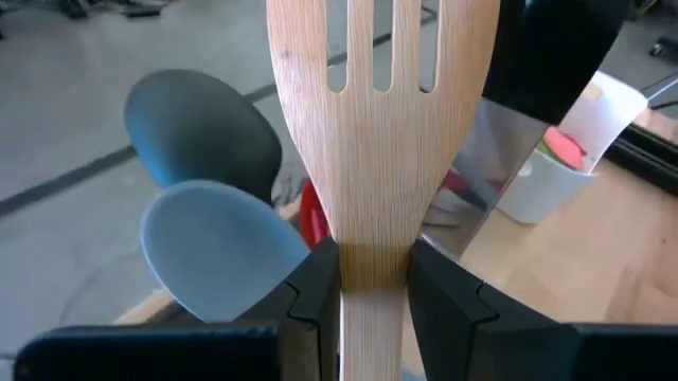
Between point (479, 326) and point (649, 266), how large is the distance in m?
0.369

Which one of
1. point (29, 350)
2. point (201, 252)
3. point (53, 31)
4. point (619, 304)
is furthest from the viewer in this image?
point (53, 31)

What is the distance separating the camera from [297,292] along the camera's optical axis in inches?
2.76

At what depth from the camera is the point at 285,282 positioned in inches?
2.99

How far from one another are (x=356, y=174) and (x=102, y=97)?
1961 millimetres

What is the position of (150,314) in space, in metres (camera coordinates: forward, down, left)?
(0.216, 0.077, 0.121)

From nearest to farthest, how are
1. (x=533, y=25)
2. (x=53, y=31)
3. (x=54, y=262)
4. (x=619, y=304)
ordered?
1. (x=533, y=25)
2. (x=619, y=304)
3. (x=54, y=262)
4. (x=53, y=31)

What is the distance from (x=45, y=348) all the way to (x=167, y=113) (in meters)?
0.165

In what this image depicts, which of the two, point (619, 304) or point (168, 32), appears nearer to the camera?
point (619, 304)

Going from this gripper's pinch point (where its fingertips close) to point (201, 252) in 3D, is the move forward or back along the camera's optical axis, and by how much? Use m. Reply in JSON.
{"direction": "forward", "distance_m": 0.039}

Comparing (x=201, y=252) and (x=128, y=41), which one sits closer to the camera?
(x=201, y=252)

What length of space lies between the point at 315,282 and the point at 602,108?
0.436 meters

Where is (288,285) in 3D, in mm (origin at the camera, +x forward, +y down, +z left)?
(74, 20, 11)

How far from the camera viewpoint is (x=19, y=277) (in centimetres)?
107.2

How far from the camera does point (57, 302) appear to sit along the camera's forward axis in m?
1.043

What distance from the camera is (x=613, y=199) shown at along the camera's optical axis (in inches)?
14.39

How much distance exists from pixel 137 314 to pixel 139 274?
3.571 feet

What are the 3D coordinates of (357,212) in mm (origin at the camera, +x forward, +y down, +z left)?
(86, 5, -4)

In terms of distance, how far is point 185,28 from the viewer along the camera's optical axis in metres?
2.071

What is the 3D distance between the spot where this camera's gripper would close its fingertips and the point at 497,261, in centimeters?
22.9

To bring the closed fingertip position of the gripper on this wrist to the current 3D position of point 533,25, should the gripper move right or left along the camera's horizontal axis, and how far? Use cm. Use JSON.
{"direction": "right", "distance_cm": 5.8}

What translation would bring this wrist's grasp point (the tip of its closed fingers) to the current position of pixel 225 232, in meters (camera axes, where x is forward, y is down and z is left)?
(0.042, -0.002, 0.062)

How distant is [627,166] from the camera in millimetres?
402

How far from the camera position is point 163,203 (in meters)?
0.144

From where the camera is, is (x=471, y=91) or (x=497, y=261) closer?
(x=471, y=91)

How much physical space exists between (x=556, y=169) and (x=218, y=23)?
235.7 cm

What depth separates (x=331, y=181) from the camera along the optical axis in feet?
0.276
